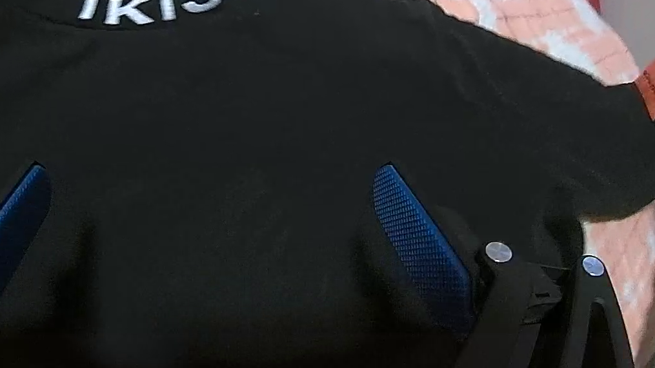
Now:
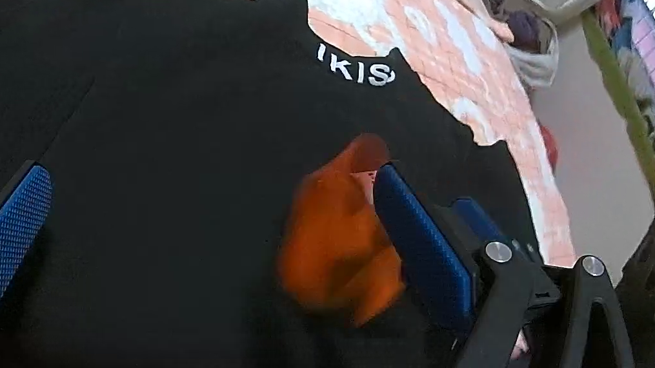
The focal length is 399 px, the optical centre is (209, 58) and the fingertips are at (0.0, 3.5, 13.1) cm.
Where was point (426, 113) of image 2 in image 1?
[327, 13]
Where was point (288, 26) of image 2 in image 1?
[15, 4]
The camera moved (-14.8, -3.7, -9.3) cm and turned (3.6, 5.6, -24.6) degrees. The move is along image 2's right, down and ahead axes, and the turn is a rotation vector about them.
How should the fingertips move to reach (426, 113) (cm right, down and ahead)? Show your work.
Match in image 1: (327, 13)
Lens distortion: too large to triangulate
Depth ≈ 31.4 cm
Right of the camera ≈ 19.2 cm
Down from the camera ≈ 4.9 cm
From the fingertips = (right, down, depth) − fingertips = (19.2, 4.9, 31.4) − (0.0, 3.5, 13.1) = (19.2, 1.4, 18.3) cm
Between the fingers? no
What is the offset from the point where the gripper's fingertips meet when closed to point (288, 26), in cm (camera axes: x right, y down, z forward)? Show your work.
Match in image 1: (15, 4)
Lens distortion: large, but it mostly cancels out here
With the camera's turn undone = (15, 4) rotated by (-3.6, -5.6, 24.6) degrees = (6, -60)
Shift in x = 6 − 288 = -282 px
Pixels from centre = 6 − 209 = -203 px
Depth = (focal length × move right − pixels from centre × move ahead) / shift = (399 × (-14.8) − (-203) × (-9.3)) / (-282) = (-5905.2 − 1887.9) / (-282) = -7793.1 / (-282) = 27.6 cm
Right of the camera = (x − centre x) × depth / focal length = (288 − 209) × 27.6 / 399 = 5.5 cm
Down from the camera = (y − centre y) × depth / focal length = (26 − 58) × 27.6 / 399 = -2.2 cm
From the fingertips = (right, down, depth) − fingertips = (5.5, -2.2, 27.6) − (0.0, 3.5, 13.1) = (5.5, -5.7, 14.5) cm
Between the fingers? no
